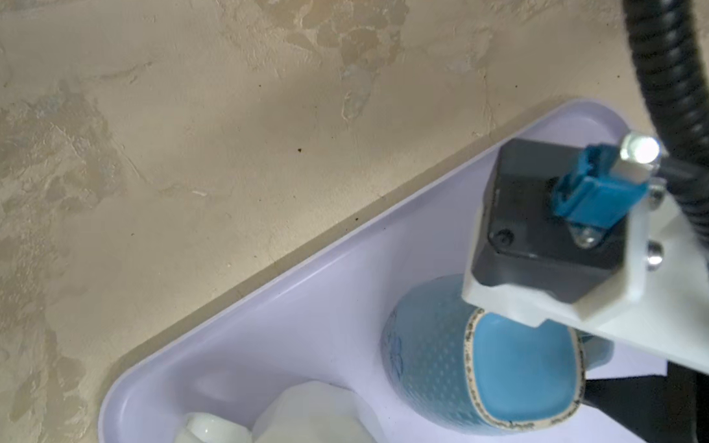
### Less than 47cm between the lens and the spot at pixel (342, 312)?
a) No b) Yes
b)

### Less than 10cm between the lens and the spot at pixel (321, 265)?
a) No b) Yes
a)

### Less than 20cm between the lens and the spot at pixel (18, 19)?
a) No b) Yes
a)

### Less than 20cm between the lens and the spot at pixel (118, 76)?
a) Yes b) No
b)

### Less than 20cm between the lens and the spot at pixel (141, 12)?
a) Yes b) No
b)

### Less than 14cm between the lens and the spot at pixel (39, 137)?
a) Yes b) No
b)

